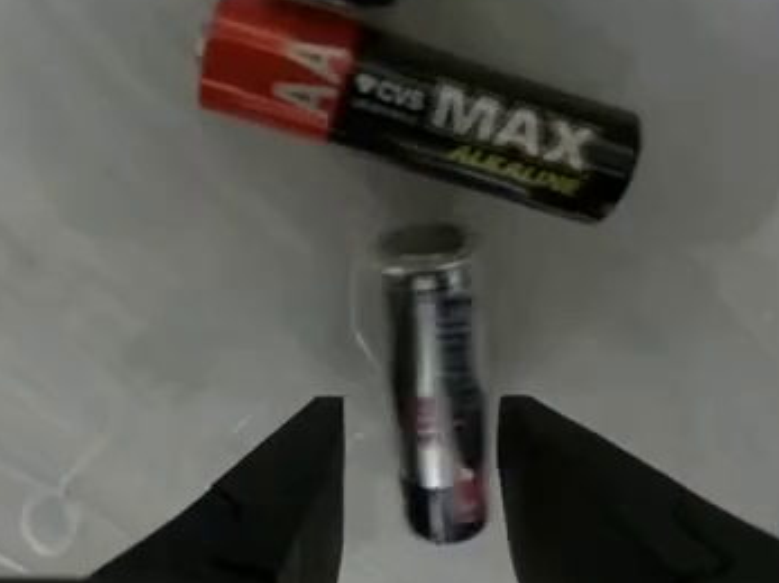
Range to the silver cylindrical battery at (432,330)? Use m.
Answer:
It's roughly 0.090 m from the lens.
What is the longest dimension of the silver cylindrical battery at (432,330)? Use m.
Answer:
About 0.045 m, I think.
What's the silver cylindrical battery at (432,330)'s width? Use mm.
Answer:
Looks like 12 mm.
